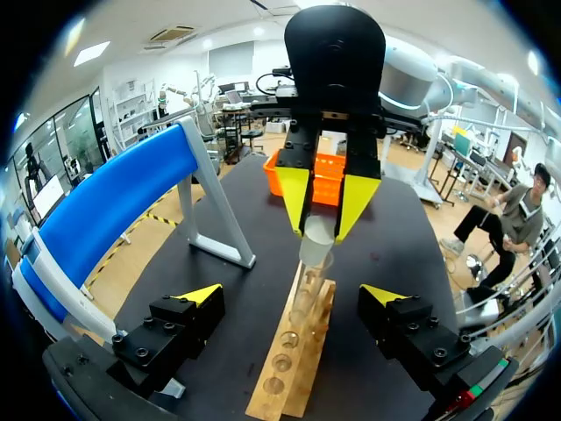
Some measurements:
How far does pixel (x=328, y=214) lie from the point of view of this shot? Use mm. 468 millimetres
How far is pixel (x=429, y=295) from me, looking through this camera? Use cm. 28.9 centimetres
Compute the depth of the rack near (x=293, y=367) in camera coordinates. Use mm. 152 millimetres
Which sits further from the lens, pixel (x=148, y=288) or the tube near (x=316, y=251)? Pixel (x=148, y=288)
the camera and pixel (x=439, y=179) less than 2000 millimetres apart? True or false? False
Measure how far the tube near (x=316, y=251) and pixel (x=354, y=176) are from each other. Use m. 0.046 metres
